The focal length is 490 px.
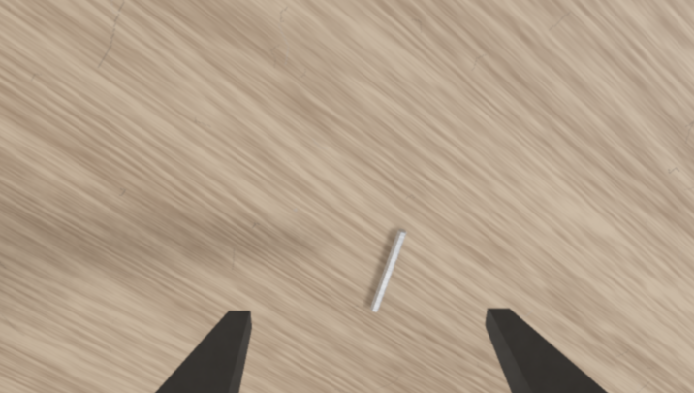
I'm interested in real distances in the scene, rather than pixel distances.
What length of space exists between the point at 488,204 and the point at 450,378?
7.8cm

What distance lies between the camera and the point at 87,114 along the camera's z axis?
0.480 ft

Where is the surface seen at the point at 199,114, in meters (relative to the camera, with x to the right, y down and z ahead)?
(-0.045, -0.025, 0.148)

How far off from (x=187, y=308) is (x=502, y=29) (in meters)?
0.14

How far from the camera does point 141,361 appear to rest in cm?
18.7

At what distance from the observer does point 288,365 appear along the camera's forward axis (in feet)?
0.63

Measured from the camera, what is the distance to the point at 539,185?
163 millimetres

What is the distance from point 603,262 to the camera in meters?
0.18

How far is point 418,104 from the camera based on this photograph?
0.15m

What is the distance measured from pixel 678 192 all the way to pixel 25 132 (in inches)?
8.38

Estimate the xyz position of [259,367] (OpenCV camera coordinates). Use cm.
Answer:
(-3.4, 6.7, 19.1)

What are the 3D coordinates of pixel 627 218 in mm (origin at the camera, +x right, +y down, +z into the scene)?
(97, 8, 170)

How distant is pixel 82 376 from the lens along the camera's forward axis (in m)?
0.19

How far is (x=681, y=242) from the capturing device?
175 millimetres

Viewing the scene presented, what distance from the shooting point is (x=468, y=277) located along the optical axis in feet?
0.58
